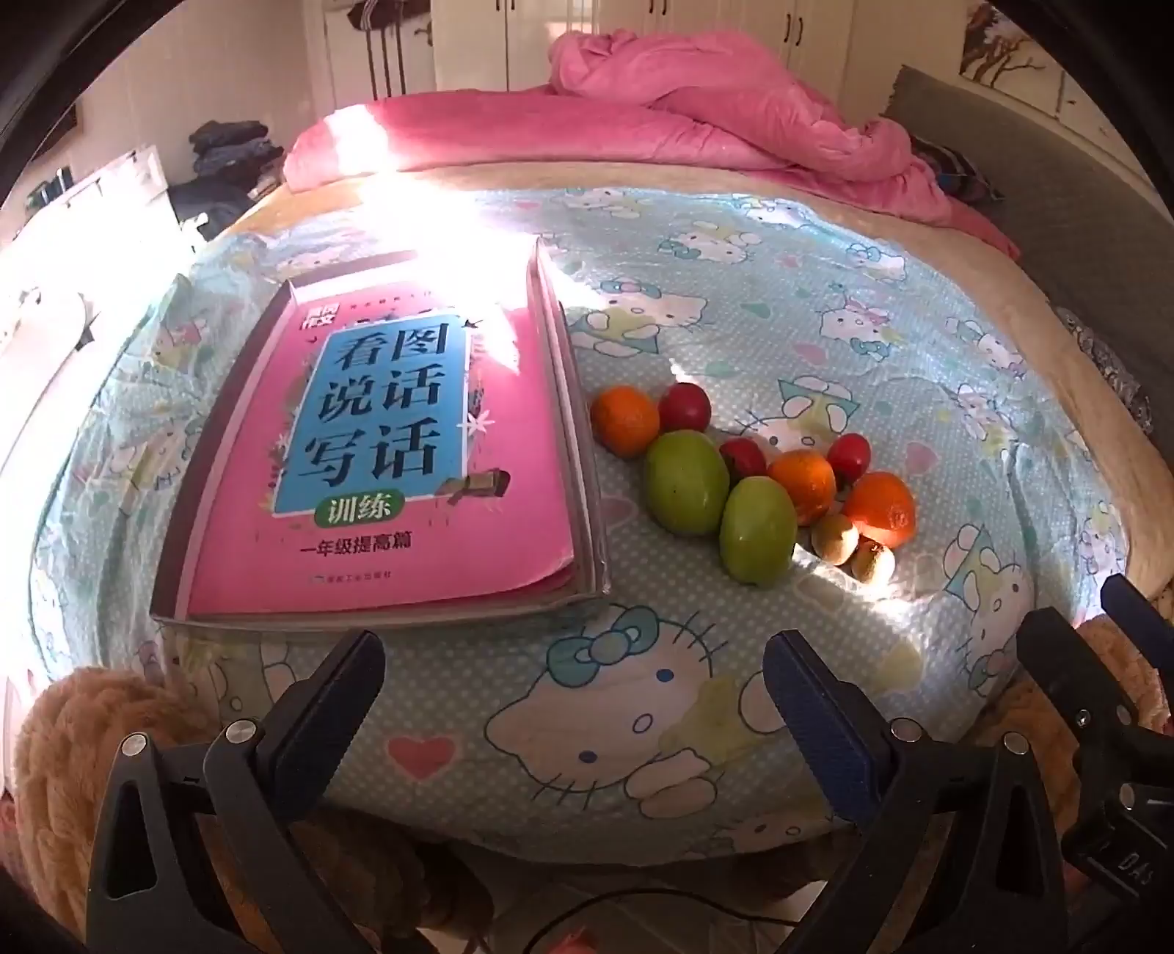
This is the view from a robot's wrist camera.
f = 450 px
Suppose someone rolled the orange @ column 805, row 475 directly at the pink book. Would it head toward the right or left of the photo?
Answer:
Left.
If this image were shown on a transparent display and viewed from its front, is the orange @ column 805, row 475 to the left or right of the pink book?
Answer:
Right.
